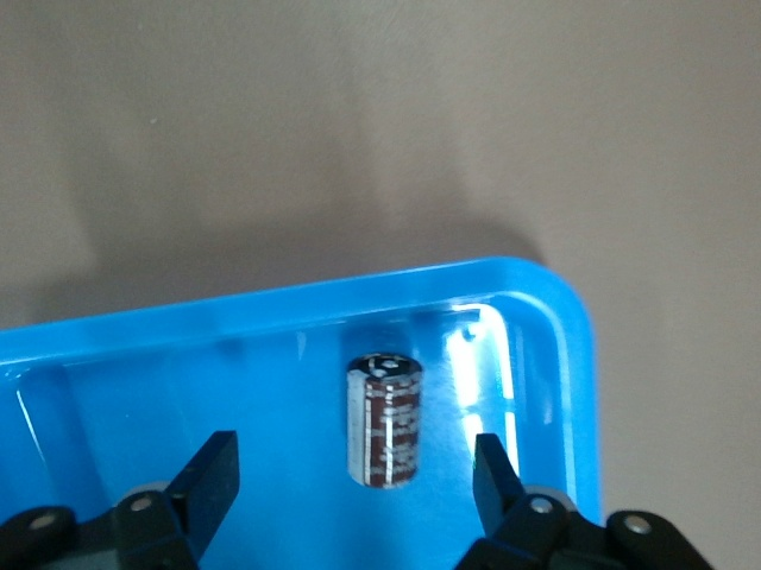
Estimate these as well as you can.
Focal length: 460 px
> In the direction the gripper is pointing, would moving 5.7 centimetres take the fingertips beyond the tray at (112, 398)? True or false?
True
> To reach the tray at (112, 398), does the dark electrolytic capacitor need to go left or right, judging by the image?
left
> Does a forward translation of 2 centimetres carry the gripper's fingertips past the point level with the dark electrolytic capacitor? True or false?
True
